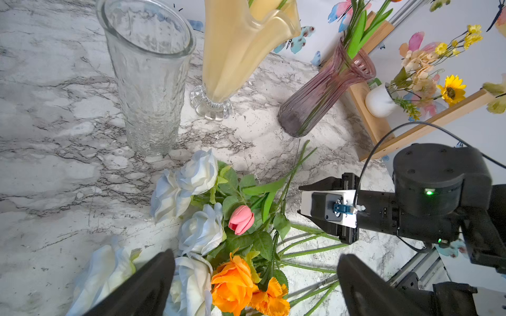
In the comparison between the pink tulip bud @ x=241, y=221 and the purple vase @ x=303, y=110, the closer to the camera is the pink tulip bud.
